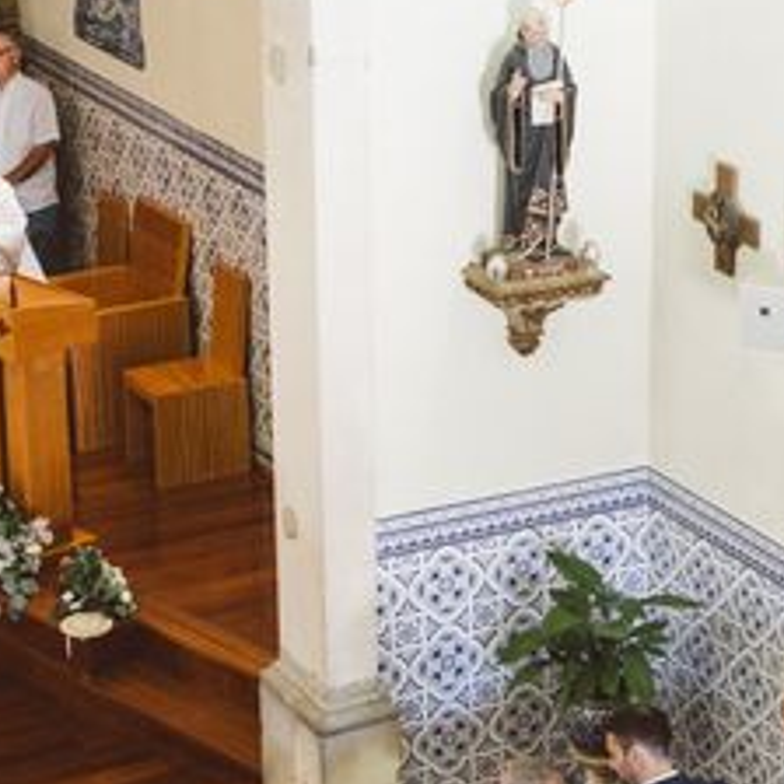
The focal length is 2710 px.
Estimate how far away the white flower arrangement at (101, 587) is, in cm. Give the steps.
Endpoints: (55, 587), (133, 587)
Actual size: about 29.2 cm
Apparent size = 133 - 55 = 78 px
Depth = focal length * actual size / apparent size = 2710 * 29.2 / 78 = 1014.5 cm
